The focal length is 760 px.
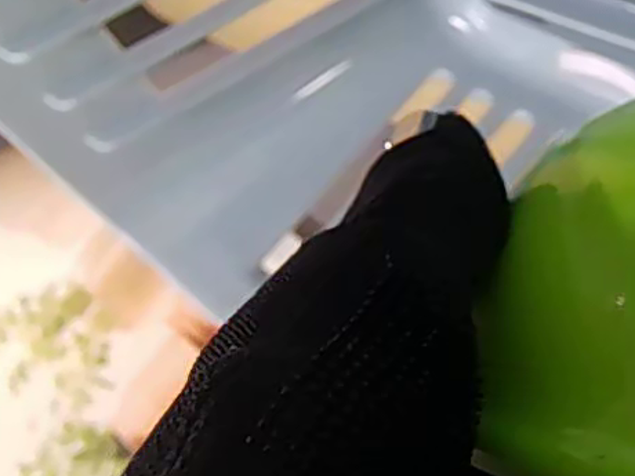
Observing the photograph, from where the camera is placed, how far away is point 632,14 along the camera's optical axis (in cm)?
21.4

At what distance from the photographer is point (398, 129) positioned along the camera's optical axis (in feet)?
0.942

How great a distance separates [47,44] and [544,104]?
160mm

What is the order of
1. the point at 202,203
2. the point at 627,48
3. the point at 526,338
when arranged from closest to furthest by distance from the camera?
1. the point at 526,338
2. the point at 627,48
3. the point at 202,203

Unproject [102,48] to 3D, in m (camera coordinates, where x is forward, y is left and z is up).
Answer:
(0.266, 0.066, 0.061)

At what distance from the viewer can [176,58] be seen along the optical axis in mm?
284

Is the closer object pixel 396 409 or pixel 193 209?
pixel 396 409

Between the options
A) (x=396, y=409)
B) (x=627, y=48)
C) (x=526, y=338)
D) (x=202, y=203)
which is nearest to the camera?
(x=396, y=409)

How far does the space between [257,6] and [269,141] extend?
5.2 cm

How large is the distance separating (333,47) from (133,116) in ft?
0.240

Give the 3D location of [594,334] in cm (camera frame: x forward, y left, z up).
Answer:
(8.6, -3.3, -1.2)

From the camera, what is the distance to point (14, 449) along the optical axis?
620 mm

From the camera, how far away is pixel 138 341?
2.085 ft

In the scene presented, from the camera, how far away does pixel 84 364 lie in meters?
0.638

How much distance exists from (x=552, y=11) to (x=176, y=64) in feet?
0.438

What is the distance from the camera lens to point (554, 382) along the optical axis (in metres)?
0.089

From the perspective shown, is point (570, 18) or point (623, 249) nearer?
point (623, 249)

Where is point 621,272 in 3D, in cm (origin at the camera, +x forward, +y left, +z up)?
(8.5, -3.6, -0.4)

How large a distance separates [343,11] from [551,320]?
0.209m

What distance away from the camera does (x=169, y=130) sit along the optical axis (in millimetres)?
290

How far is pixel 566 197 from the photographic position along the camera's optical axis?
9.5cm

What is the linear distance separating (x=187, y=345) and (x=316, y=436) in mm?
559
